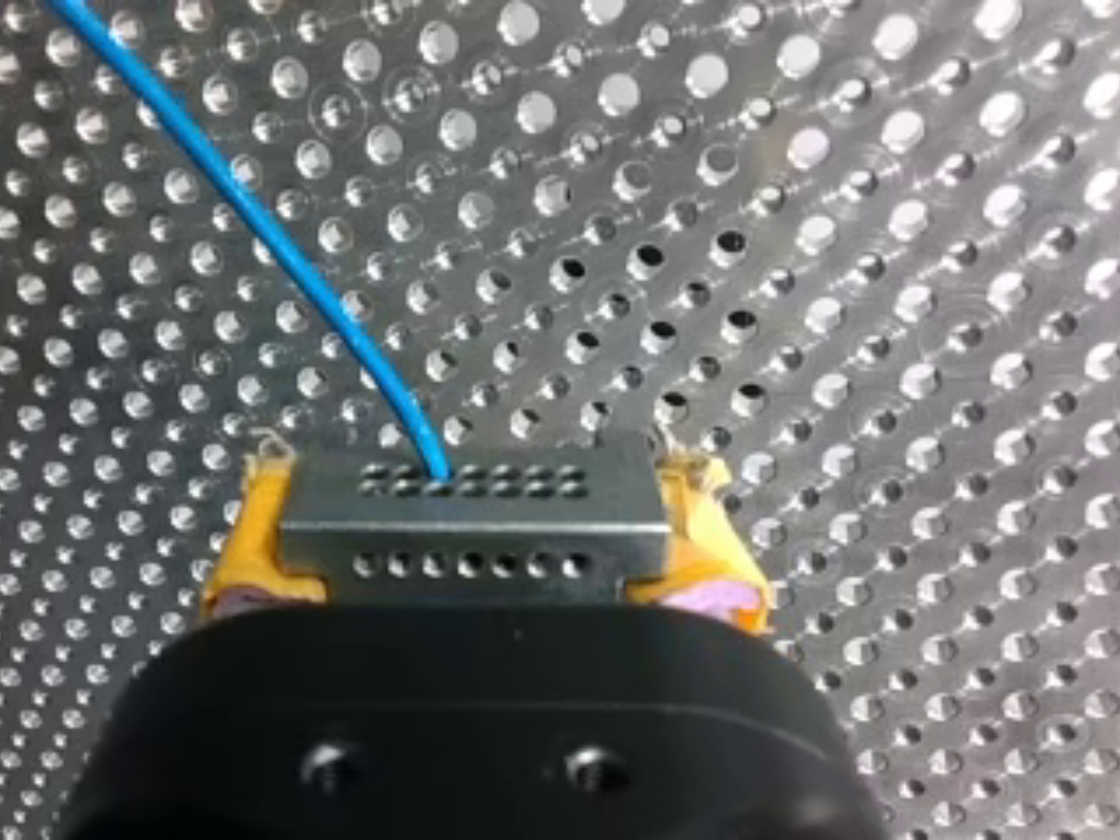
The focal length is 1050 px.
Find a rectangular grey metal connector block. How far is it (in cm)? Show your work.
Location: (540, 530)
Opposite edges: (280, 536), (665, 515)
Span in the image = sqrt((665 - 280)^2 + (536 - 515)^2) = 386 px
Physical span: about 4.1 cm
Depth = focal length * physical span / span in the image = 1050 * 4.1 / 386 = 11.2 cm
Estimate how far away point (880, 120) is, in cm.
23.2
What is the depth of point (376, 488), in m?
0.118
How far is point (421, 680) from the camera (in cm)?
8.1
